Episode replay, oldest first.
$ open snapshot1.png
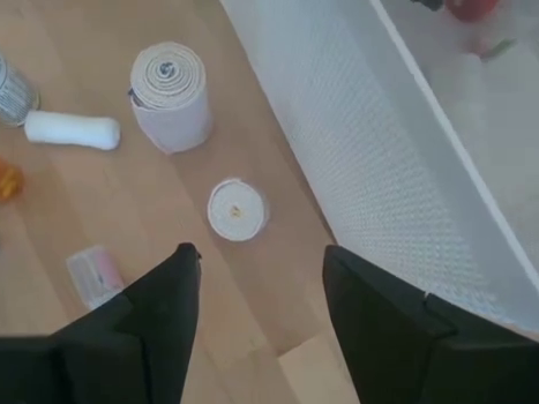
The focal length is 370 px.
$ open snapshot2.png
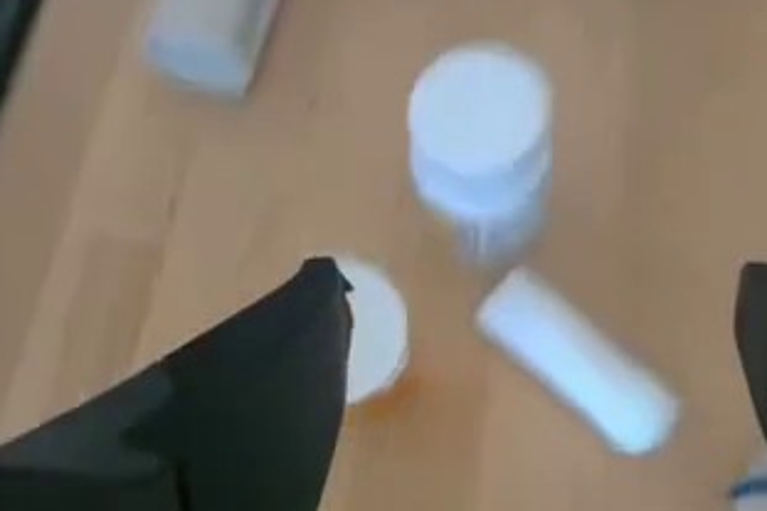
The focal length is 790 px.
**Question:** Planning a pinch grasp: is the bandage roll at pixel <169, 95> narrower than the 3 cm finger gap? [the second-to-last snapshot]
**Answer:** no

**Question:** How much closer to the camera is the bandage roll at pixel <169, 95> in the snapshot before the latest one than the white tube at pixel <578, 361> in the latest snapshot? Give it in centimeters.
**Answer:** 4.2

